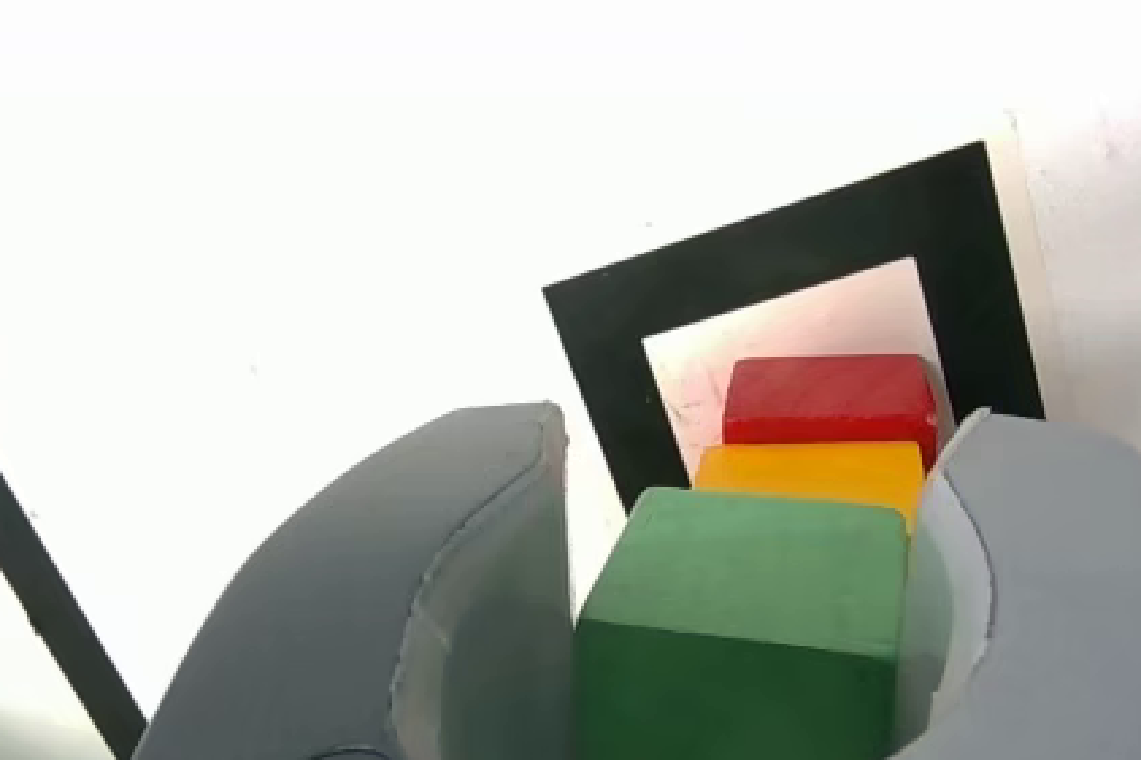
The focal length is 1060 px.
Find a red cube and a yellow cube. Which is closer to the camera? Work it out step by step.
Red cube: at (807, 398), depth ≈ 21.1 cm
Yellow cube: at (855, 469), depth ≈ 18.7 cm
Depths: 18.7 < 21.1
Answer: yellow cube
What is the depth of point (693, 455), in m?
0.250
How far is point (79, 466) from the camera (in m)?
0.293
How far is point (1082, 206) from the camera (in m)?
0.210
